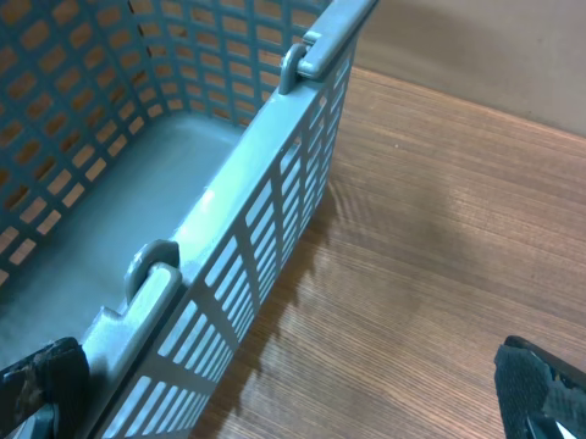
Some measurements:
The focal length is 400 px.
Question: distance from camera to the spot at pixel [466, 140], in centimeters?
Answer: 48.2cm.

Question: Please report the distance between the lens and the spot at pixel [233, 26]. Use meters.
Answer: 0.358m.

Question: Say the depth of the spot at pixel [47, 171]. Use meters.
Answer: 0.379m.

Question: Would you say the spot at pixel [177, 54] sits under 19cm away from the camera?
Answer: No.

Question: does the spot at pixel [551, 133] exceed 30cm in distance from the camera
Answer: Yes.

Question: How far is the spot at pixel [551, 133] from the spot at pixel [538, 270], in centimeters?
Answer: 19.0cm.

